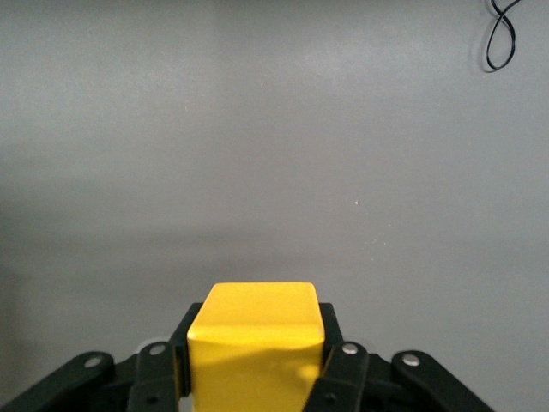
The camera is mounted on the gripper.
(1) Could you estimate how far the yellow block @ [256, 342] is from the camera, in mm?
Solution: 117 mm.
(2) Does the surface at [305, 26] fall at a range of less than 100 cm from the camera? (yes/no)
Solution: Yes.
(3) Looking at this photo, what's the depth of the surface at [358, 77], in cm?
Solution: 48.9 cm.
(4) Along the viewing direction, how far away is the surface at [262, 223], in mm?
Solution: 546 mm.
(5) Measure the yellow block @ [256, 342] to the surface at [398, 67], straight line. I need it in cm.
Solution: 48.3 cm.
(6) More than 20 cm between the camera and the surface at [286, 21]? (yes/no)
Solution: Yes.
